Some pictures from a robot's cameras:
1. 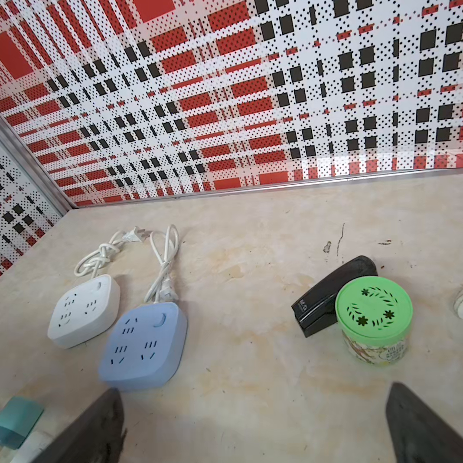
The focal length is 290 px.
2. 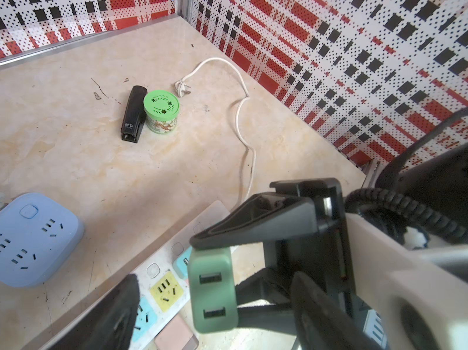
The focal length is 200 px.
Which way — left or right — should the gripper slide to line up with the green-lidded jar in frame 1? Right
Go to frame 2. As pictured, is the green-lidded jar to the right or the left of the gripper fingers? Left
